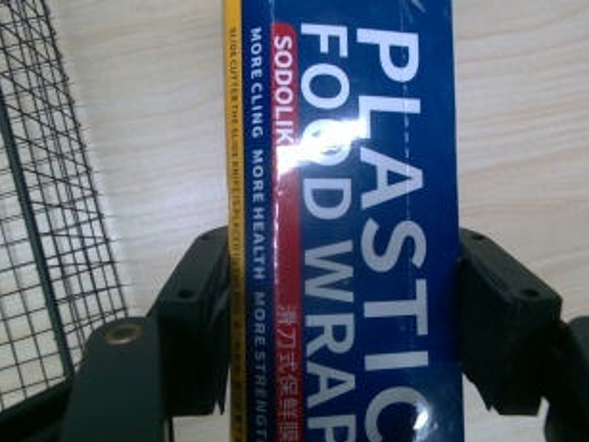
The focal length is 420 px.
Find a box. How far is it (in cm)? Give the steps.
Pixel: (346, 379)
Endpoints: (231, 231), (458, 228)
Size in the image = sqrt((458 - 231)^2 + (231 - 228)^2) = 227 px
True size: about 4.7 cm
Depth = focal length * true size / size in the image = 420 * 4.7 / 227 = 8.7 cm
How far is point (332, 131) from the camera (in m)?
0.084
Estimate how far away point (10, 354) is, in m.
0.227
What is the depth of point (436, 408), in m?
0.084
